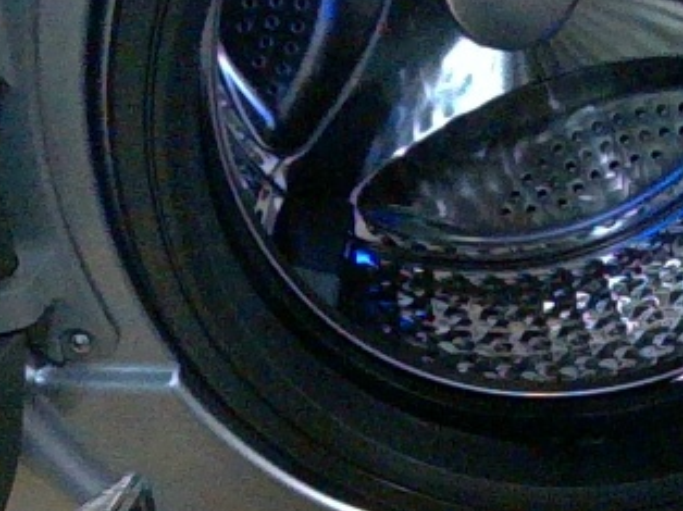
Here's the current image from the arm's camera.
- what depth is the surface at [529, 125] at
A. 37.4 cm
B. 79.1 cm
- B
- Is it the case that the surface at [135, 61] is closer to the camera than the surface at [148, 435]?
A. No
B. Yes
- B
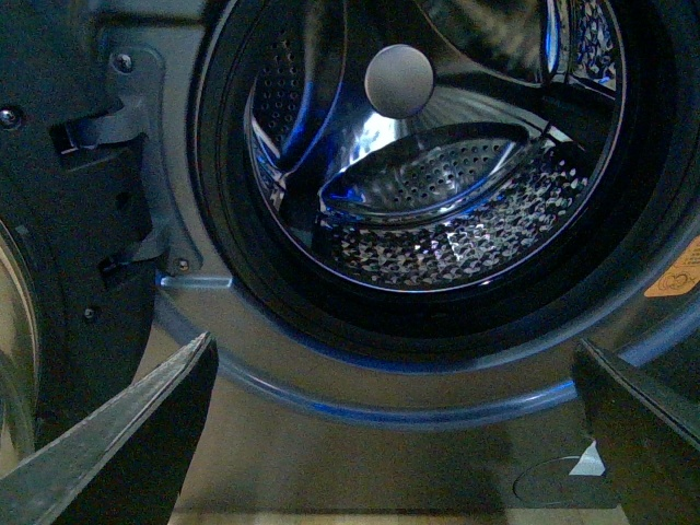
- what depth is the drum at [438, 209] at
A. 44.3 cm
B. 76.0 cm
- B
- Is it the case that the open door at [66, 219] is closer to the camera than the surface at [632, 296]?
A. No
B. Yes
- B
